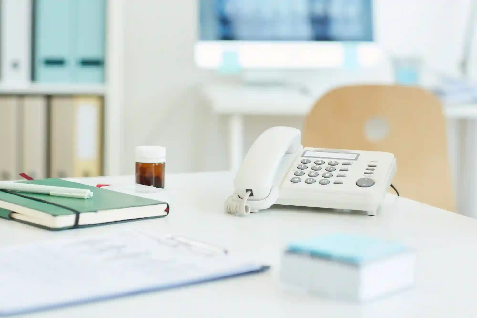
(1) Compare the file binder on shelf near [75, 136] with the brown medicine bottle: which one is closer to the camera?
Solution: the brown medicine bottle
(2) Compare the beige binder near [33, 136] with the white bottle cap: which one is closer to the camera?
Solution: the white bottle cap
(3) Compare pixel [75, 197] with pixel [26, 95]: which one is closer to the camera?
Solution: pixel [75, 197]
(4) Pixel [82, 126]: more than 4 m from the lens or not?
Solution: no
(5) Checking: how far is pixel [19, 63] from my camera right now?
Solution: 2.57 m
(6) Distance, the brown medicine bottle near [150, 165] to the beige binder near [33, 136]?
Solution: 1.09 m
